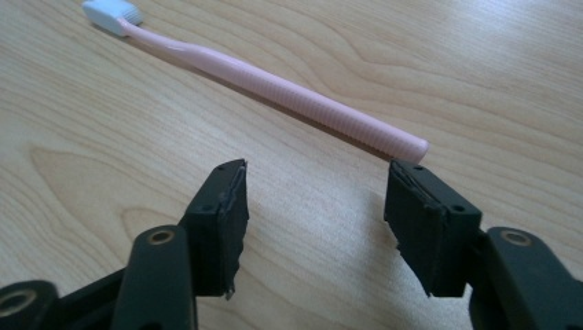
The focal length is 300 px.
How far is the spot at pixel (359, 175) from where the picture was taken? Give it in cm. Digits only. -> 12.3
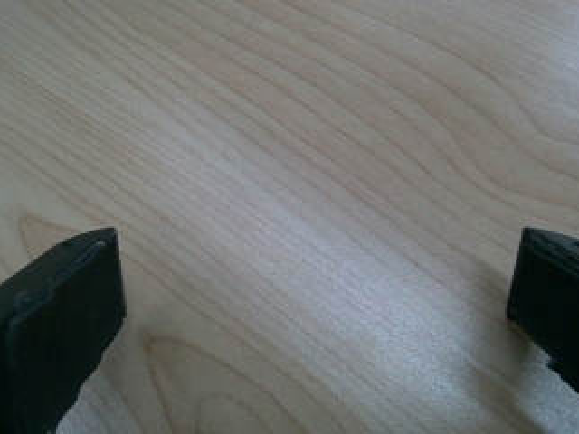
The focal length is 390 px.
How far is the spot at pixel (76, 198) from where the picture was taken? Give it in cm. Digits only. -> 11.8
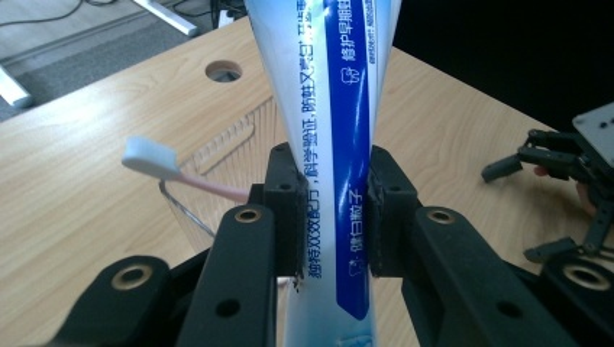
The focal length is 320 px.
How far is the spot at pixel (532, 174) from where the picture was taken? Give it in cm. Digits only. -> 38.2
